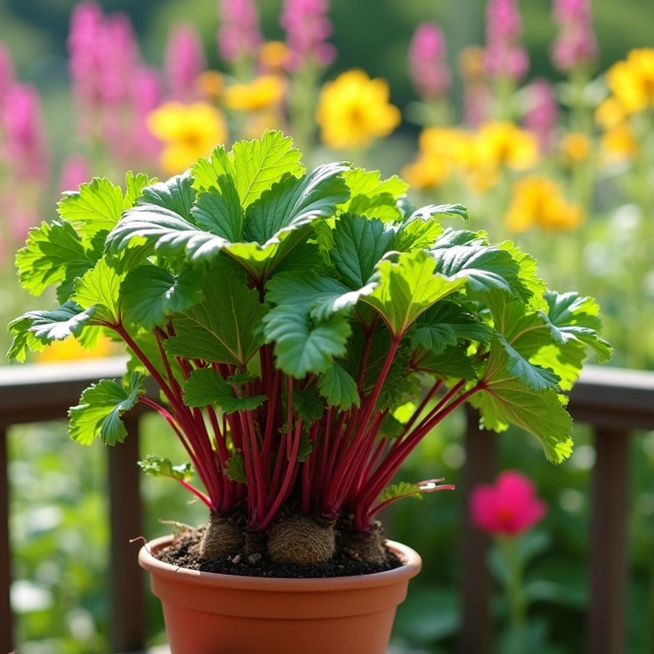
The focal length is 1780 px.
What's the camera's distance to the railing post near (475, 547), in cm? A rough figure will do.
202 cm
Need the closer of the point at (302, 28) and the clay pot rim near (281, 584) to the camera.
the clay pot rim near (281, 584)
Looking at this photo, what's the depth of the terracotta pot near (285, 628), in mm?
1328 mm
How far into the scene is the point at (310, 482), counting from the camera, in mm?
1334 mm
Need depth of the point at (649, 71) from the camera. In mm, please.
2367 mm
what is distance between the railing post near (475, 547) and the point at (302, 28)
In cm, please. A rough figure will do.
90 cm
